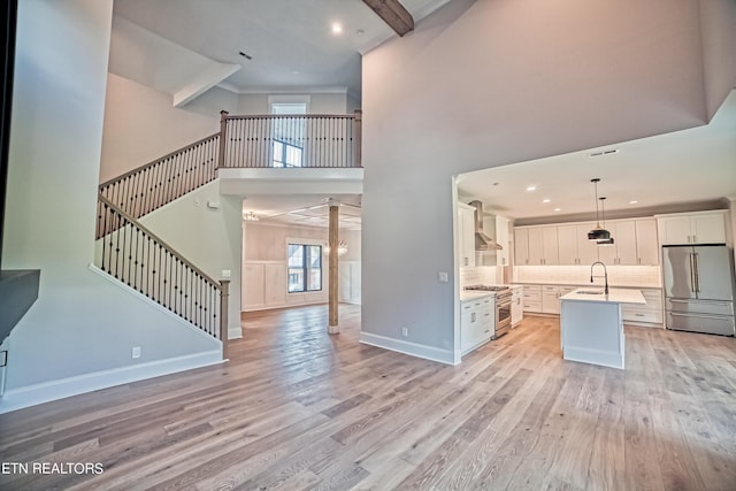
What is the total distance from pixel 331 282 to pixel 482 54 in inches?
182

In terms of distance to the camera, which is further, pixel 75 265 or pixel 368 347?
pixel 368 347

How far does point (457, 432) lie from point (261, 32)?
665cm

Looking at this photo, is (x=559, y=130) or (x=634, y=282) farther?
(x=634, y=282)

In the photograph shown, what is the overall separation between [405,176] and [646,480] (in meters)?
4.21

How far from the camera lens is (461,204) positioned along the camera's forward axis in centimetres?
553

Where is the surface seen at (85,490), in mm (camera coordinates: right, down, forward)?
(-1763, 1529, 1958)

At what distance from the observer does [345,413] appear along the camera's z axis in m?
2.96

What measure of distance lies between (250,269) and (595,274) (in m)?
9.29

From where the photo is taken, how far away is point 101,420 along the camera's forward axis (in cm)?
284

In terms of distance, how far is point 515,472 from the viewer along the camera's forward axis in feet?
7.04

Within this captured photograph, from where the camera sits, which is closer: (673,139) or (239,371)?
(673,139)

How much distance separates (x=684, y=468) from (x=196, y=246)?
651cm

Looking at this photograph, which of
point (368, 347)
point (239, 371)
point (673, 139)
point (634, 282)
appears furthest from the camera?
point (634, 282)

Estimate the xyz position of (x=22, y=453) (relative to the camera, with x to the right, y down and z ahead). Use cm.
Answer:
(-258, 155, 234)

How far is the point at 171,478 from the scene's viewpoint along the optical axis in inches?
81.0

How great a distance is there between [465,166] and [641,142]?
1.86m

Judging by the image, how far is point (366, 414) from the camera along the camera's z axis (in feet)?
9.63

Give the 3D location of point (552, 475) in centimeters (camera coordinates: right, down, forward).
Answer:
(124, 154, 210)

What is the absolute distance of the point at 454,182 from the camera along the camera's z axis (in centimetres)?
459

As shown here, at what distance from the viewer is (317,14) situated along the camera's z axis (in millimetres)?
5137

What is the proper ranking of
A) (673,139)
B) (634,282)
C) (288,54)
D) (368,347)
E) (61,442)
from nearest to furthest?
(61,442)
(673,139)
(368,347)
(288,54)
(634,282)

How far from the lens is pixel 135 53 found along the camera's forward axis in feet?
19.1
